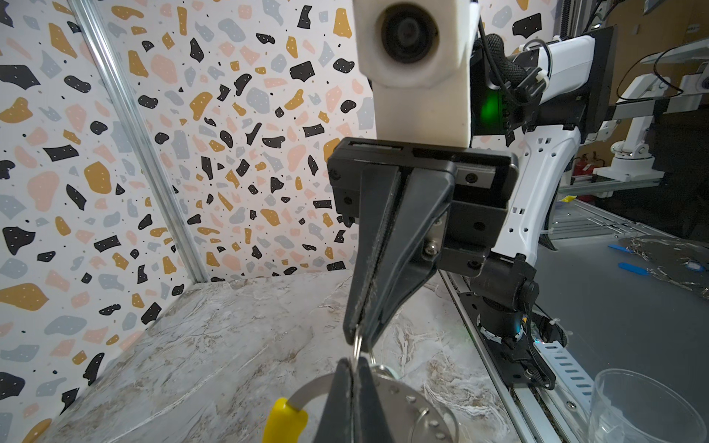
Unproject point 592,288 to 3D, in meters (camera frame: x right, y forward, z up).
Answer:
(0.501, 0.507, -0.105)

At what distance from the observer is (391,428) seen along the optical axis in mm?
78

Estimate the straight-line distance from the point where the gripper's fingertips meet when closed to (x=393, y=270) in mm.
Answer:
42

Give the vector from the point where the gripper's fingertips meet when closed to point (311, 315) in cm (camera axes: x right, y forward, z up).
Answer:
(-8.4, 46.1, -12.1)

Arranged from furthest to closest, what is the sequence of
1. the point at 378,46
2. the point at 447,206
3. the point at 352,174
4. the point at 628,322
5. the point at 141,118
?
1. the point at 141,118
2. the point at 628,322
3. the point at 352,174
4. the point at 447,206
5. the point at 378,46

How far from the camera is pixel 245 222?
73.9 centimetres

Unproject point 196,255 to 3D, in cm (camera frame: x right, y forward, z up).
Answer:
(-48.0, 77.7, -6.3)

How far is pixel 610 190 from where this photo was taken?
0.97 m

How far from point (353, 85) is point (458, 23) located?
0.59 meters

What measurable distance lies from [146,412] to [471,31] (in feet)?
1.97

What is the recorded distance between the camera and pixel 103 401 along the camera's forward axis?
435 mm

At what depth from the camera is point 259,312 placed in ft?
1.94

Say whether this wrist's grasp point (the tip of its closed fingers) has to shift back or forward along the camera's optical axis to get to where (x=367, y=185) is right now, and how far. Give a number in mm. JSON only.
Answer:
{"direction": "forward", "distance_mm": 31}

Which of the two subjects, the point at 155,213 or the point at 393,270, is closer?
the point at 393,270

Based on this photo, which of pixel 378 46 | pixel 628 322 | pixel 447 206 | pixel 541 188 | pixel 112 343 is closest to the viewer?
pixel 378 46

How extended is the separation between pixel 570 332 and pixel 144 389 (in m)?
0.76

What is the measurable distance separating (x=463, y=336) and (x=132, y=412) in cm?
57.8

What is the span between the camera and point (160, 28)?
1.868 feet

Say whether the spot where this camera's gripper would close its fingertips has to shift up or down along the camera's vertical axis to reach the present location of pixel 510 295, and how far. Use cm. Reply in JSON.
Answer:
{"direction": "down", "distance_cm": 3.5}

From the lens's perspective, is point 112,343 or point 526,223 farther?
point 112,343

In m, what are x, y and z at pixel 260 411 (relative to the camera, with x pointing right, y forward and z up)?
(-0.136, 0.381, -0.256)

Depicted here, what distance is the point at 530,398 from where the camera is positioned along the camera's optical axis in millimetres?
346

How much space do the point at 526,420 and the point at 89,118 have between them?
0.96m

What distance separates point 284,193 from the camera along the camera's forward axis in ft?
2.30

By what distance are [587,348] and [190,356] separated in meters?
0.71

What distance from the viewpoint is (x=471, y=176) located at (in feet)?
0.43

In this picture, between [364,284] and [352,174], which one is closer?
[364,284]
